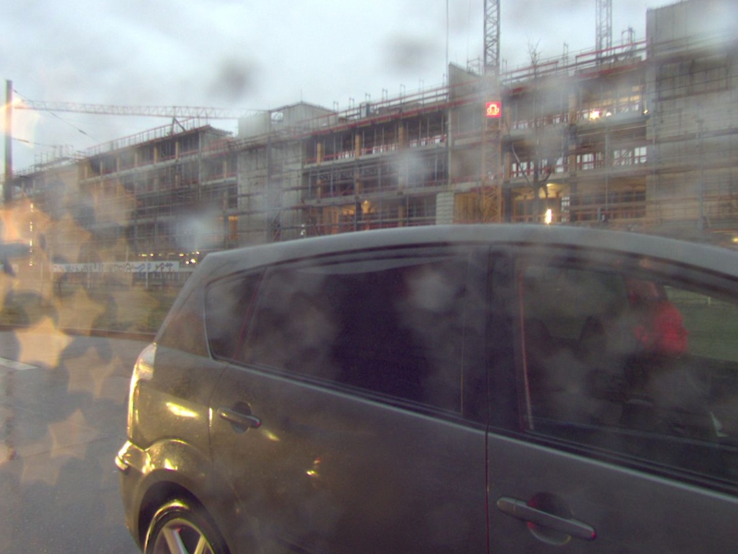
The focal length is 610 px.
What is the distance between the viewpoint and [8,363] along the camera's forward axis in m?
9.33

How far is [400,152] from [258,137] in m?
20.9

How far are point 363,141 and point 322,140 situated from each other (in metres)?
5.40

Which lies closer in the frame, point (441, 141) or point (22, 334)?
point (22, 334)

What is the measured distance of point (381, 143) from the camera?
58246mm

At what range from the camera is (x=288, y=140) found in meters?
64.4

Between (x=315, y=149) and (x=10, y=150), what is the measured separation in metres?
42.5

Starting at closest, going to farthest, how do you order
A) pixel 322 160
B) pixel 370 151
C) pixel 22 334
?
pixel 22 334, pixel 370 151, pixel 322 160

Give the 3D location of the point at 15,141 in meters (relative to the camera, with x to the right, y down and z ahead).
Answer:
(-15.89, -5.90, 26.77)

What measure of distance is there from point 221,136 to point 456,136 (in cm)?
3780

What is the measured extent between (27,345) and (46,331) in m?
2.10

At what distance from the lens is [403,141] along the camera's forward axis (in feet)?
186

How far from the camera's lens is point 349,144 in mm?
66859

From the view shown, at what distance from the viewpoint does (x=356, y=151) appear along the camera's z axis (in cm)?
6039

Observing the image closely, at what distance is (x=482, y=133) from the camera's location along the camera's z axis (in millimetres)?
47203

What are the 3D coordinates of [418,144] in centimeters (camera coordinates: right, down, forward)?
(453, -1180, 5569)

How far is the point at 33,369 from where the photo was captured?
8762mm

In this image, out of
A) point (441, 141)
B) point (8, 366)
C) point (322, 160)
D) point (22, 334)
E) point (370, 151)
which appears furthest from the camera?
point (322, 160)

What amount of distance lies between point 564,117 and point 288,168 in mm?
58567

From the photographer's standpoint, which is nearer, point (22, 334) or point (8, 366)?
point (8, 366)

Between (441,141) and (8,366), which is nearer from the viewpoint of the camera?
(8,366)

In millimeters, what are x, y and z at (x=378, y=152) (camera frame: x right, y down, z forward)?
(985, -12783, 64504)

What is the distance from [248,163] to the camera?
71172mm
